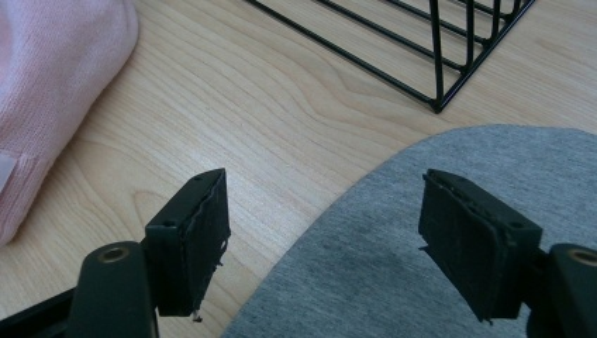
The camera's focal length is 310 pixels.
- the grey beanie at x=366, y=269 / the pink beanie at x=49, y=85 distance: 19.3 cm.
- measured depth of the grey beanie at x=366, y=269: 12.7 cm.
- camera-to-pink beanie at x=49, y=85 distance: 16.8 cm.
